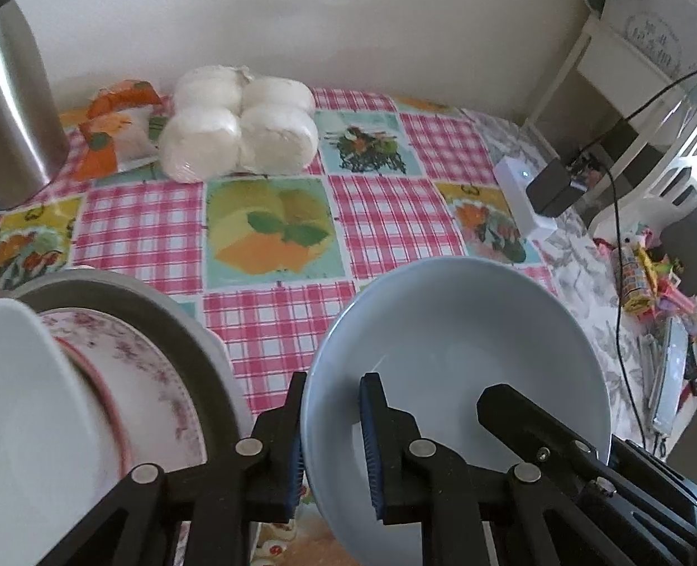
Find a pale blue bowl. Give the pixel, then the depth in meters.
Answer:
[462,379], 0.136 meters

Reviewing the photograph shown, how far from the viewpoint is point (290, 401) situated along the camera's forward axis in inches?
3.79

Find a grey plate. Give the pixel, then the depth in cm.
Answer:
(149, 312), 17.7 cm

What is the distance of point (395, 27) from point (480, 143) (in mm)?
212

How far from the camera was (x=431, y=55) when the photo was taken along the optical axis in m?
0.441

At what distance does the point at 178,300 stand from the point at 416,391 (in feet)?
0.642

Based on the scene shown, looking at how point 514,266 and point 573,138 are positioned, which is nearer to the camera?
point 514,266

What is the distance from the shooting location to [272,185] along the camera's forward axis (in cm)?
31.5

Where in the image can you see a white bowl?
(10,423)

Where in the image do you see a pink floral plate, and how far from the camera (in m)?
(149, 390), 0.173 m

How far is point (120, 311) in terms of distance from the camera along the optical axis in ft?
0.568

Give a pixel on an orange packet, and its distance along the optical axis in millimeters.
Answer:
(116, 122), 258 millimeters

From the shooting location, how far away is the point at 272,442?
0.082 metres

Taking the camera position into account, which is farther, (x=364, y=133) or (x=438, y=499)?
(x=364, y=133)

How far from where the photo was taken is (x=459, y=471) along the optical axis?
0.069 meters

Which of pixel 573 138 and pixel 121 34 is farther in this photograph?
pixel 573 138

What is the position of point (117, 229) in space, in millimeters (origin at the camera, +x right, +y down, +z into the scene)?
(-203, -49, 251)

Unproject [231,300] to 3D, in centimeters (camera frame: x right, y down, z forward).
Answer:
(-9.0, 1.3, 25.4)

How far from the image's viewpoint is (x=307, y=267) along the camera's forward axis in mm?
283

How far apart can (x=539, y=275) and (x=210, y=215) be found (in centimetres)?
35.3

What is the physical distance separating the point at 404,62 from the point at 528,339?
48.1 centimetres

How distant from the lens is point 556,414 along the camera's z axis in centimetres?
11.8
